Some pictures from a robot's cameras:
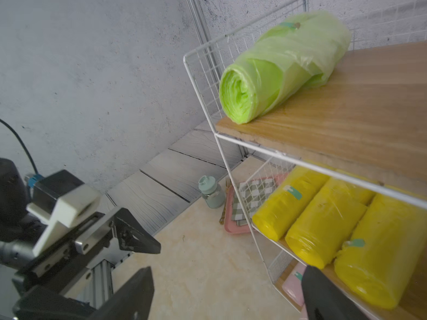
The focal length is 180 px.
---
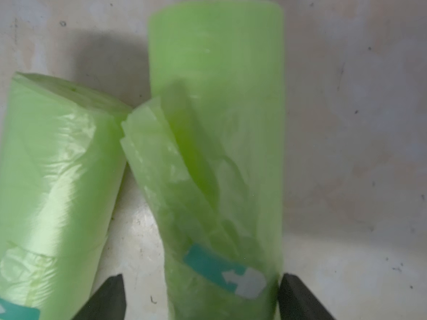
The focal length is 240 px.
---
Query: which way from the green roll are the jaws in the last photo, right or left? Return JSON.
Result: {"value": "right"}
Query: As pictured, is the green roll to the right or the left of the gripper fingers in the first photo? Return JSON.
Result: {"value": "right"}
